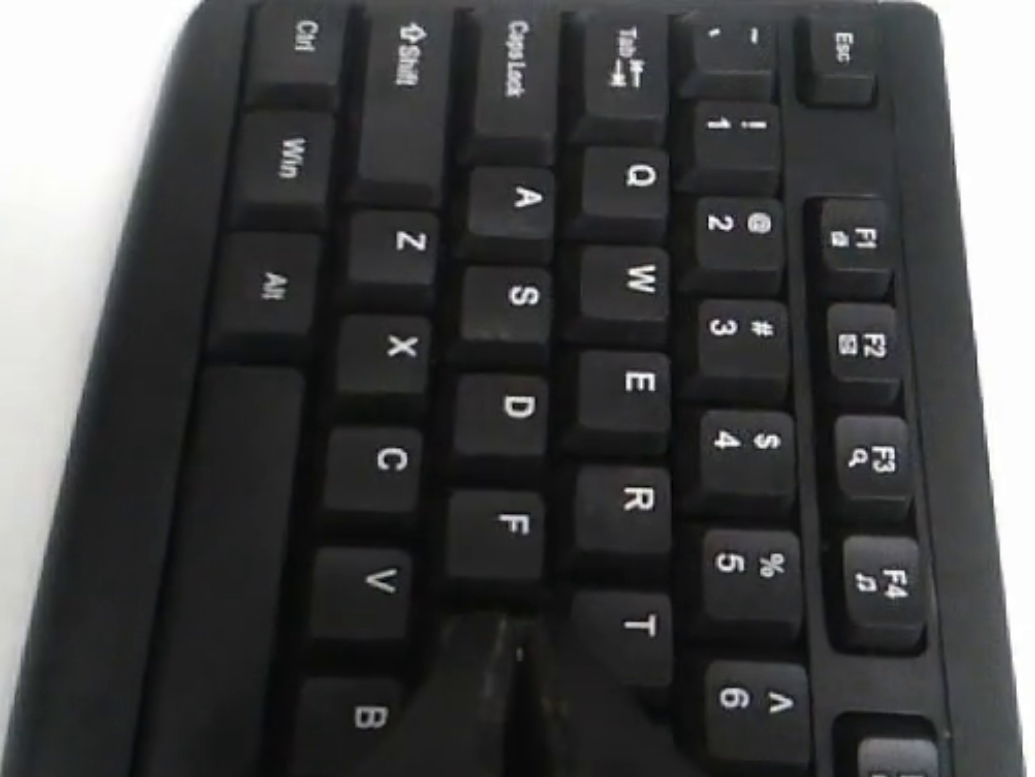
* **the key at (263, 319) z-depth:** 162 millimetres
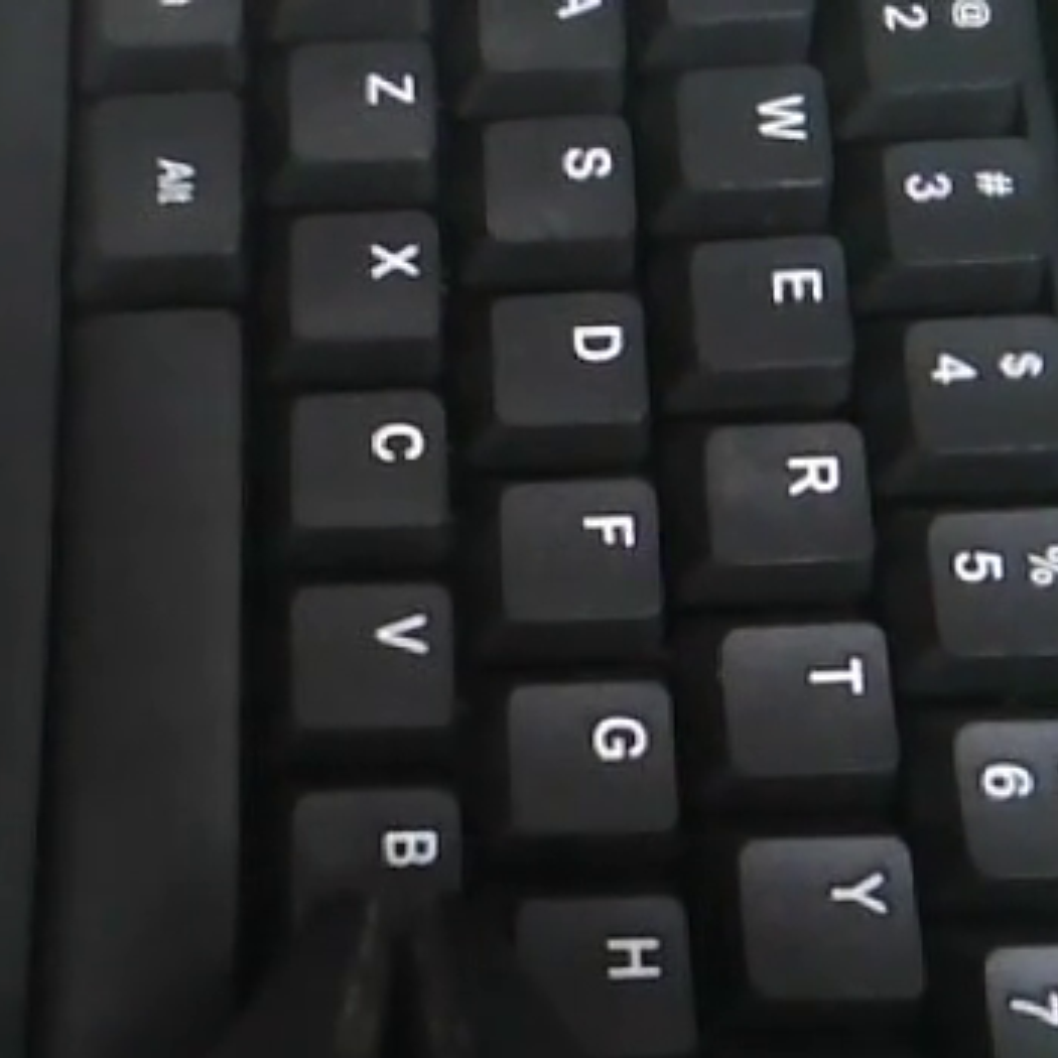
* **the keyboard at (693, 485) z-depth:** 136 millimetres
